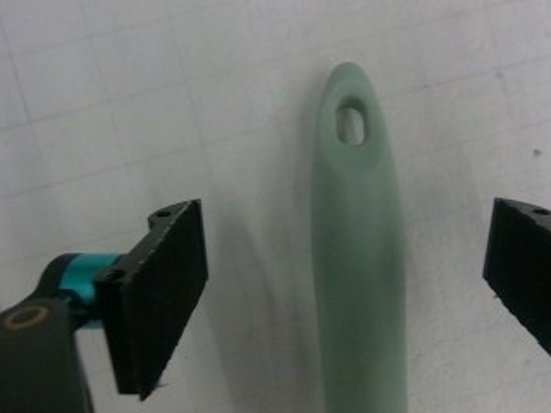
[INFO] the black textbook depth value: No black textbook in this image.
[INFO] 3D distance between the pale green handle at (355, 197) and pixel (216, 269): 48mm.
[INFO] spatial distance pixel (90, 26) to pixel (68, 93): 21mm.
